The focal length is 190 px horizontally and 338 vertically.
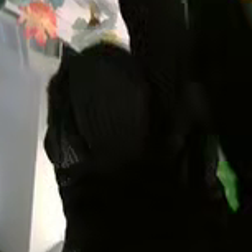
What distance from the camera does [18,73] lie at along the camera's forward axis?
9.084 feet

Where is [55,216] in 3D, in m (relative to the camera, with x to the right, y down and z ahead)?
(-1.082, 0.785, 3.092)

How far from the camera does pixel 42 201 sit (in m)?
2.866

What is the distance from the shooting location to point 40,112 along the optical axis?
267.3 centimetres

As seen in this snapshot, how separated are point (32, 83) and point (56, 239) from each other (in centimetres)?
145.7

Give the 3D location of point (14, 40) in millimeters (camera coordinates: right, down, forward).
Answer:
(-1556, -683, 2781)

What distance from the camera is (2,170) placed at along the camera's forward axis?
2932mm

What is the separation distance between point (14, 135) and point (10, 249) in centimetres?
91.7

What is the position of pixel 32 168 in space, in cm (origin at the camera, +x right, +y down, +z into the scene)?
(-126.7, 32.2, 273.8)

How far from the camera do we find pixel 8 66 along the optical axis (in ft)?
9.297

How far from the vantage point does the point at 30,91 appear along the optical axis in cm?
270.4

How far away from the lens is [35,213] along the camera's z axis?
9.246ft

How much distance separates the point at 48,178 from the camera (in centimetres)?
288.3

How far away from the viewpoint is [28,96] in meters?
2.717
